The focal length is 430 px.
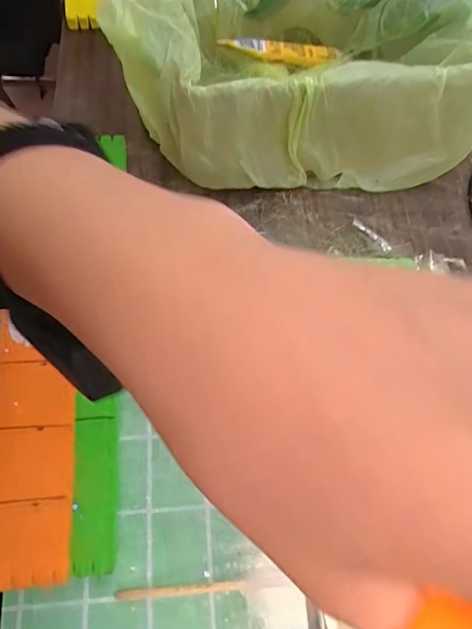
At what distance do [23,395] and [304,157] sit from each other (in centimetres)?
28.5

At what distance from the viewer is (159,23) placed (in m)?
0.31

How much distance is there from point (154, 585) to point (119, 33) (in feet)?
1.25

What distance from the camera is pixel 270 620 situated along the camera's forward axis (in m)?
0.27

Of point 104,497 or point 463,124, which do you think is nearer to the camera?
point 104,497

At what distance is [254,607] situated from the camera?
0.27 m

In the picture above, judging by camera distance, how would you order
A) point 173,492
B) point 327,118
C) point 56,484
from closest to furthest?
point 56,484, point 173,492, point 327,118

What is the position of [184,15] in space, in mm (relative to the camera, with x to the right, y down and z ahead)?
(-40, -229, 325)

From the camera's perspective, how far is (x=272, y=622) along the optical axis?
0.27m

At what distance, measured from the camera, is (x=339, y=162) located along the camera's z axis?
37.3 centimetres

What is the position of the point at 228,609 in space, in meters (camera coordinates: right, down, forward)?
(-0.005, 0.182, 0.269)

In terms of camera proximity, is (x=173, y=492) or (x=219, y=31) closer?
(x=173, y=492)

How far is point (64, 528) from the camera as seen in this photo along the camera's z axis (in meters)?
0.26

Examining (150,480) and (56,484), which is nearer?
(56,484)

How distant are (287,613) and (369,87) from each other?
1.204 ft

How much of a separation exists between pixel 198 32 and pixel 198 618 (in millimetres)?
436

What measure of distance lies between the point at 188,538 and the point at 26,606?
0.10 metres

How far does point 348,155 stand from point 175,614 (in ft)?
1.18

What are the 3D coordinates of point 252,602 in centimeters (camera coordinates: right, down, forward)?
(1.0, 17.9, 27.2)

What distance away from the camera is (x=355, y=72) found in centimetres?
31.3

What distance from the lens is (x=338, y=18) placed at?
0.38 meters

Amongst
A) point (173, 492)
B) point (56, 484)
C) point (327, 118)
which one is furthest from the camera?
point (327, 118)

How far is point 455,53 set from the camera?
0.34 metres
